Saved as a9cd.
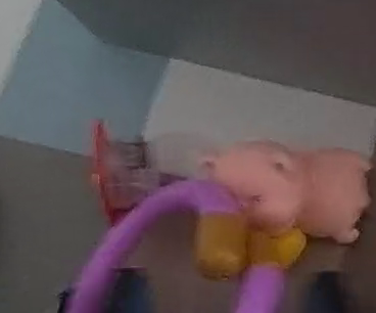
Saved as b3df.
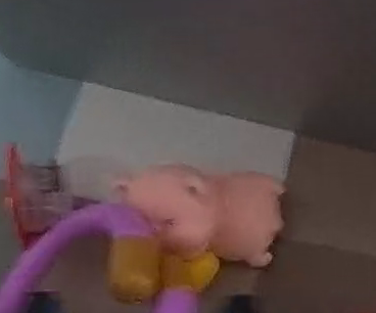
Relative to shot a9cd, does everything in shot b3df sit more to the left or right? left
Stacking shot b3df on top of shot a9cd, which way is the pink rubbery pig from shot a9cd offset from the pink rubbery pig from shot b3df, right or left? right
